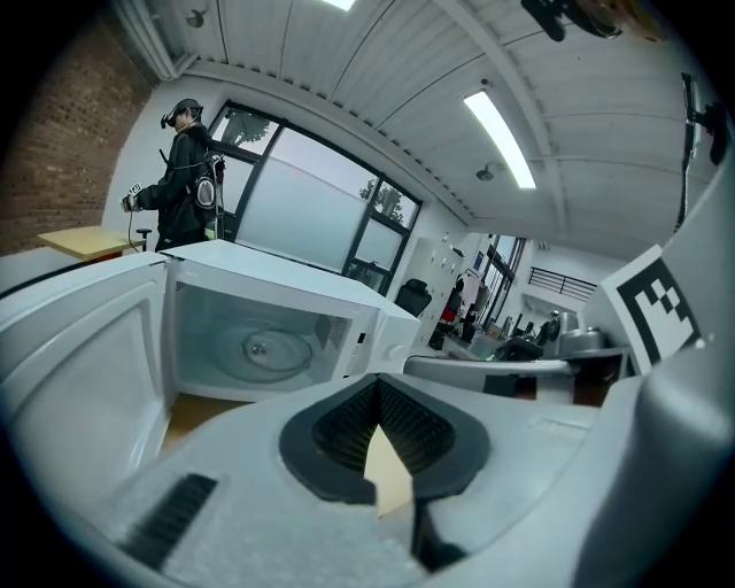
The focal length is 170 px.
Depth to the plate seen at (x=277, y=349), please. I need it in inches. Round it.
16 inches
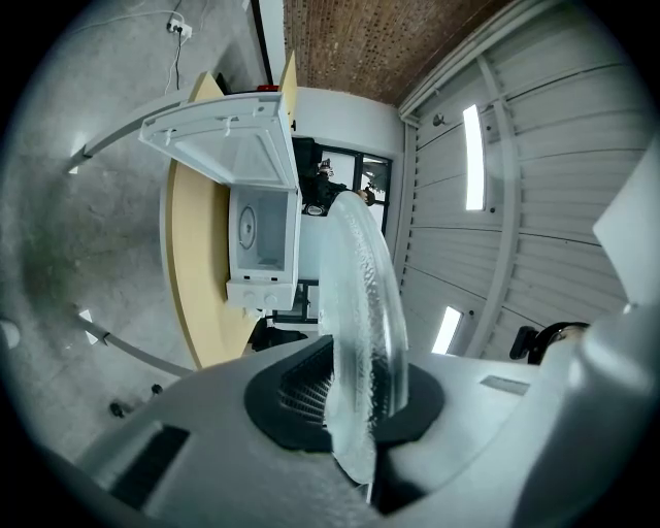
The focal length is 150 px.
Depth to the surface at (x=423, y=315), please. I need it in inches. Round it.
91 inches
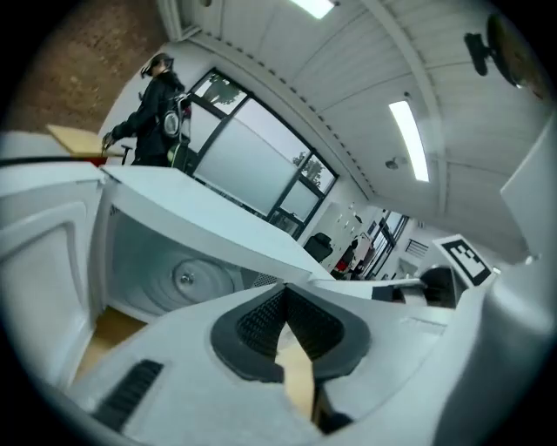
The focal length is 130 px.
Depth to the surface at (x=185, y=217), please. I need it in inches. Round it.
5 inches
